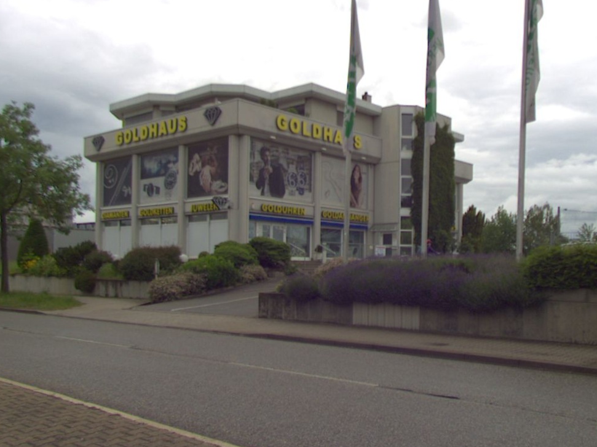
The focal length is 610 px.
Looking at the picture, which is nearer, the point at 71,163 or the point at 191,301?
the point at 191,301

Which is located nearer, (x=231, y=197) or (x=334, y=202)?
(x=231, y=197)

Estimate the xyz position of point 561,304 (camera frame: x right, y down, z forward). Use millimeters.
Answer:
(5070, 1522, 11443)

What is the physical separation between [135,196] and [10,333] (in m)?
28.2

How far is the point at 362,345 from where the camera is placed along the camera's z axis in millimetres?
12003

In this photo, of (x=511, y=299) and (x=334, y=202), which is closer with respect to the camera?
(x=511, y=299)

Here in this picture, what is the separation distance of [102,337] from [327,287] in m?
5.33

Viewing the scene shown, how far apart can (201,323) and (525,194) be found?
920cm

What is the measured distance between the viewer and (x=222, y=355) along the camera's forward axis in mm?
10683

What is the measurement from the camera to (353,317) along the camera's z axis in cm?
1505

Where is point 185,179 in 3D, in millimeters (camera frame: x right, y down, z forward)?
(-6922, -2617, 38895)

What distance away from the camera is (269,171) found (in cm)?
3729

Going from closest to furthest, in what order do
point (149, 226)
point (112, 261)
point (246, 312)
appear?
point (246, 312) < point (112, 261) < point (149, 226)

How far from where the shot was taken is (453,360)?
410 inches

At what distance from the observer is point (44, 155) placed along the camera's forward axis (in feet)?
94.0

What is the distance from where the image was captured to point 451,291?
12855 millimetres

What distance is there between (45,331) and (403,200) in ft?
115

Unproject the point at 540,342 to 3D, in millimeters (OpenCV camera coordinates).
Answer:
(4698, 2237, 11526)

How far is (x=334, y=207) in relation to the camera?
4147 cm

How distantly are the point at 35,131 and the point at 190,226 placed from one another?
12.6 meters

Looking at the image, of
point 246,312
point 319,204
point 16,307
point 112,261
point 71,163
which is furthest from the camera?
point 319,204

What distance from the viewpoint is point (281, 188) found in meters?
38.0

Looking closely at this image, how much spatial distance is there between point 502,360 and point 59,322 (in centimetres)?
1393
